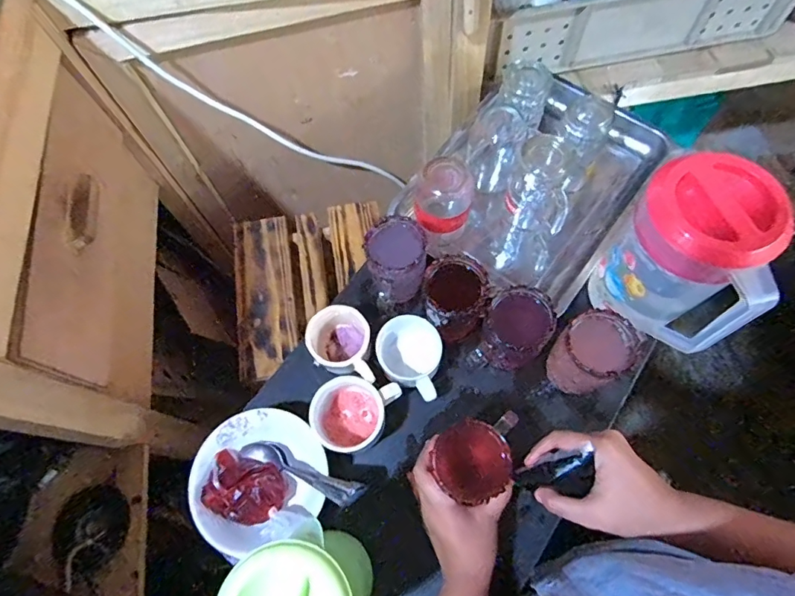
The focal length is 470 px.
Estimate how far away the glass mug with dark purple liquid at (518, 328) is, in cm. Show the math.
Endpoints: (534, 288), (502, 370)
Physical size ≈ 10.8 cm
Size in the image = √((534 - 502)² + (370 - 288)²) = 88 px
Distance from the camera = focal length · physical size / size in the image = 470 · 10.8 / 88 = 57.7 cm
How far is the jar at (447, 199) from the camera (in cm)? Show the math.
Endpoints: (444, 157), (445, 241)
Physical size ≈ 11.8 cm
Size in the image = √((445 - 444)² + (241 - 157)²) = 84 px
Distance from the camera = focal length · physical size / size in the image = 470 · 11.8 / 84 = 66.0 cm
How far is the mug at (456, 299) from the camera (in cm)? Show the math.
Endpoints: (456, 254), (456, 342)
Physical size ≈ 11.2 cm
Size in the image = 342 - 254 = 88 px
Distance from the camera = focal length · physical size / size in the image = 470 · 11.2 / 88 = 59.8 cm
